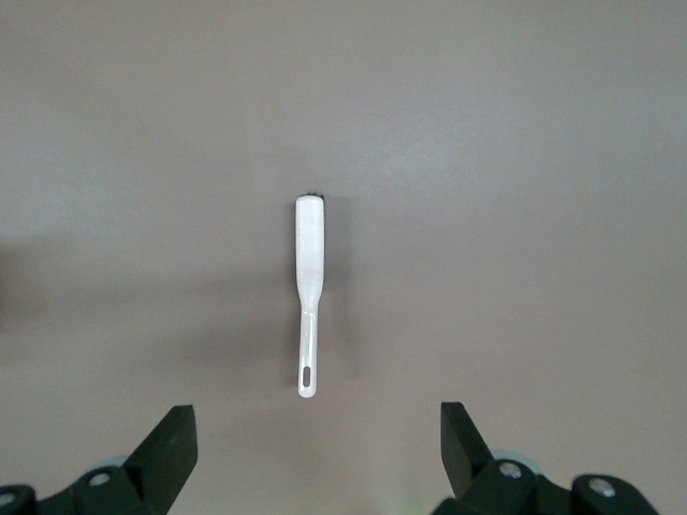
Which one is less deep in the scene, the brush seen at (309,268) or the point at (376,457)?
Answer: The brush seen at (309,268)
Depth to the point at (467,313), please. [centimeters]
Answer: 62.8 centimetres
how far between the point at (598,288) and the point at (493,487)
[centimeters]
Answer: 62.4 centimetres
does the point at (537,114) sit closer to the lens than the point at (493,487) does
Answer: No
